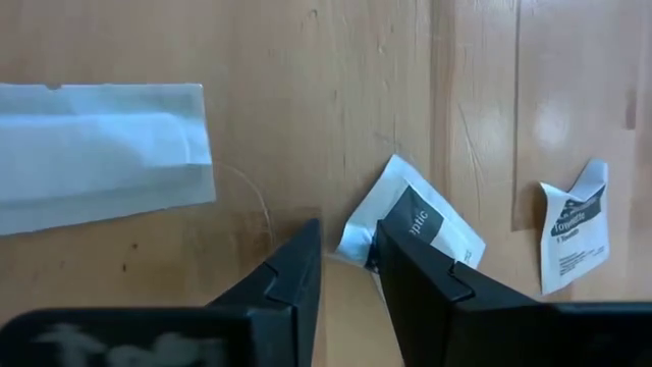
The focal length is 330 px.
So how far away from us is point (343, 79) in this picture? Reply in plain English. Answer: Measured from the camera, point (343, 79) is 108 mm away.
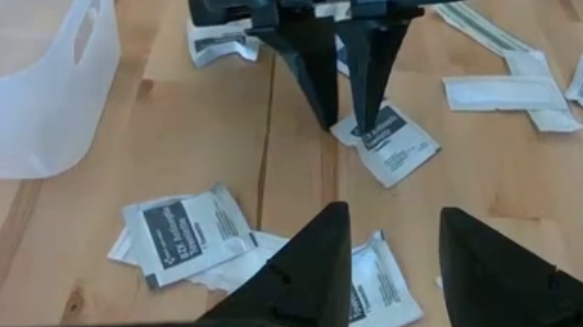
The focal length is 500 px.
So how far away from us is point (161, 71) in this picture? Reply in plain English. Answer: Measured from the camera, point (161, 71) is 351 mm away.
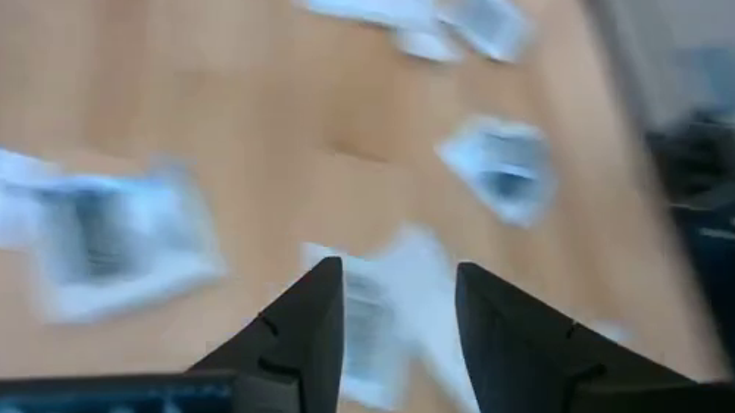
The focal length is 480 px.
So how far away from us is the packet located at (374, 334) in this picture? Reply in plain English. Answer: Measured from the camera, the packet located at (374, 334) is 200 mm away.
